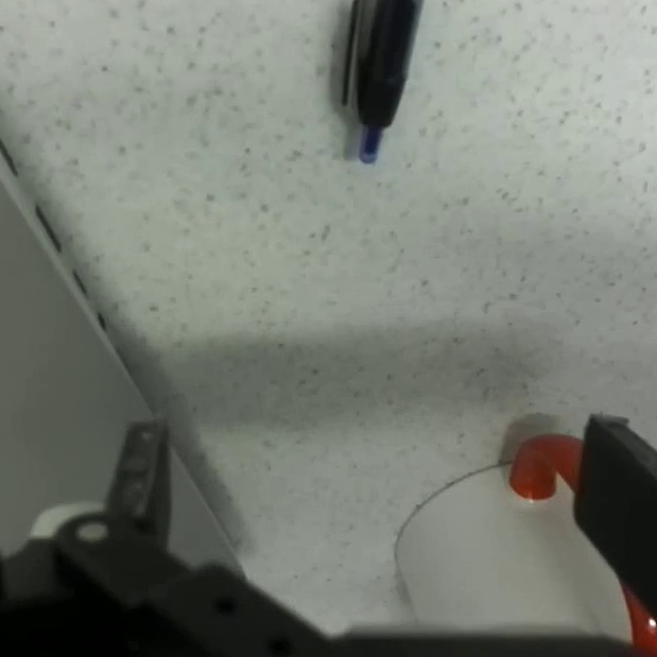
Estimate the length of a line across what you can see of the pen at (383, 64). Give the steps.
Actual size ≈ 1.5 cm
Edge pixels: (345, 58), (408, 68)
Size in the image = √((408 - 345)² + (68 - 58)²) = 64 px
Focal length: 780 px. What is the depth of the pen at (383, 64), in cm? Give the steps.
Distance from the camera = focal length × actual size / size in the image = 780 × 1.5 / 64 = 18.3 cm
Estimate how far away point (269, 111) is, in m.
0.187
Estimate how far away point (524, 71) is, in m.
0.189
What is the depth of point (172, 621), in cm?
8.9
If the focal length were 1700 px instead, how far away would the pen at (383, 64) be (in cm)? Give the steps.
Distance from the camera = focal length × actual size / size in the image = 1700 × 1.5 / 64 = 39.8 cm
